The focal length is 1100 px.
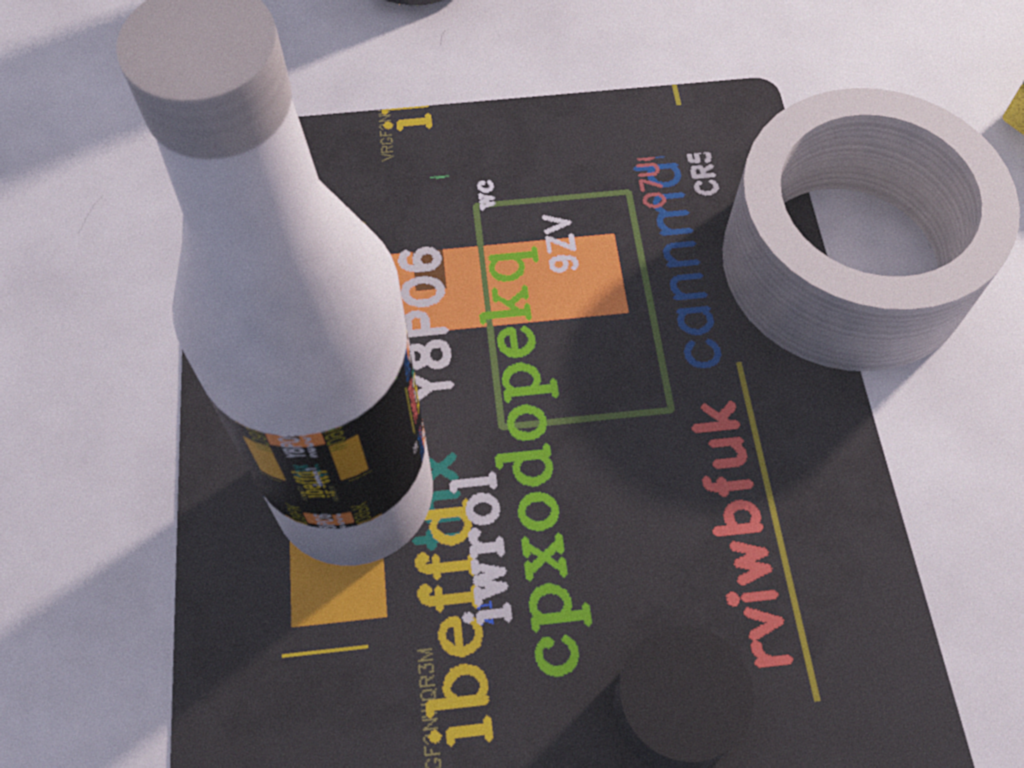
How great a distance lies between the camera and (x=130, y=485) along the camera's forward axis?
1.362ft

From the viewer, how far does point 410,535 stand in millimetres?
402

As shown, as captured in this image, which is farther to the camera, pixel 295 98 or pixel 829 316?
pixel 295 98

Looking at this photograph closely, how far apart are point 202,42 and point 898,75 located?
39.1 centimetres

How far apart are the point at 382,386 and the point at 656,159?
23.2 cm

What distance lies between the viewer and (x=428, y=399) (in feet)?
1.414

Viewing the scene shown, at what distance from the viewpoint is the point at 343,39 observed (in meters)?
0.518

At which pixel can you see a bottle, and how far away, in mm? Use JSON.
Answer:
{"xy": [280, 286], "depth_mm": 254}

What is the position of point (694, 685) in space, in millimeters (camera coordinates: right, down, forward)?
(59, 97, 354)

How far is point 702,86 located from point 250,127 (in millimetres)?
334

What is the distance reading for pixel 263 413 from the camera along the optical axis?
286 mm

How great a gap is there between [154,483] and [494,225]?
6.85 inches

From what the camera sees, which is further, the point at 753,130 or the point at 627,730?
the point at 753,130

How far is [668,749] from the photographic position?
34.5 centimetres

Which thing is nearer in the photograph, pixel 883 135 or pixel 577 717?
pixel 577 717

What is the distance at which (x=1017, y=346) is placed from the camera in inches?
17.43

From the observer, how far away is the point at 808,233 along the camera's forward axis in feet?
1.531

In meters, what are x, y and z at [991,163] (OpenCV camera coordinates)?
(0.185, -0.085, 0.424)
